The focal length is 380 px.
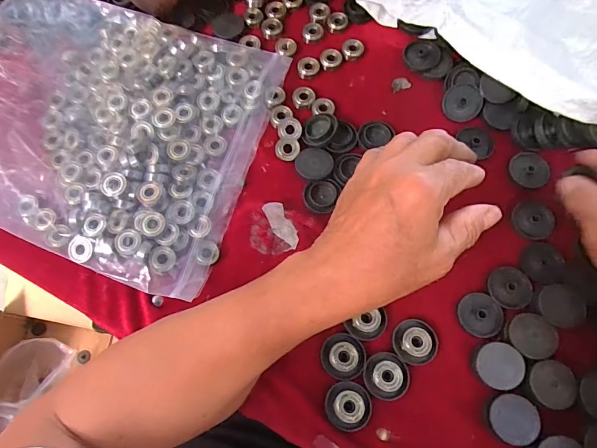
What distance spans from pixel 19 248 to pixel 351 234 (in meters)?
0.281

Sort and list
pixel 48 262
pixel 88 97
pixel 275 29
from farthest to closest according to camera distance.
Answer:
1. pixel 275 29
2. pixel 88 97
3. pixel 48 262

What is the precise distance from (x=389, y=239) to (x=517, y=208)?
0.604ft

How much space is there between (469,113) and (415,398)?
25.6 cm

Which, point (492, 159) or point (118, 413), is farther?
point (492, 159)

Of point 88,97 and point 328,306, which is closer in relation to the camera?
point 328,306

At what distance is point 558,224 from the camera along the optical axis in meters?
0.337

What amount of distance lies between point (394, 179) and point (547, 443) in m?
0.217

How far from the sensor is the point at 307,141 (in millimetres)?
348

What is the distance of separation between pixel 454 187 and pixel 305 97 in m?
0.187

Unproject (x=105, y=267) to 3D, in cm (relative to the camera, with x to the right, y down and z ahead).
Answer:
(-15.8, 3.6, 29.1)

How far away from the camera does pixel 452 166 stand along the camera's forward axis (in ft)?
0.783

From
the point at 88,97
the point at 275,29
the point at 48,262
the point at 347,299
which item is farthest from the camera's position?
the point at 275,29

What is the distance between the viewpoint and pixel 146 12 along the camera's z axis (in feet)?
1.232

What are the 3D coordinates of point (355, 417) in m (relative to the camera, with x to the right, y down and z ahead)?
(0.040, 0.140, 0.270)

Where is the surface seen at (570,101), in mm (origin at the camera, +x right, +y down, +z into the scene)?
(211, -95, 323)

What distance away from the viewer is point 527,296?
1.026 feet

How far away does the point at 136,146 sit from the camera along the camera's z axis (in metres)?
0.319

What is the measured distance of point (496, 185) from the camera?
13.66 inches

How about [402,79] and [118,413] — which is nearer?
[118,413]

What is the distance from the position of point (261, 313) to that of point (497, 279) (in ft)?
0.675

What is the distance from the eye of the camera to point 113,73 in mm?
349

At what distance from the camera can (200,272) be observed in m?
0.301
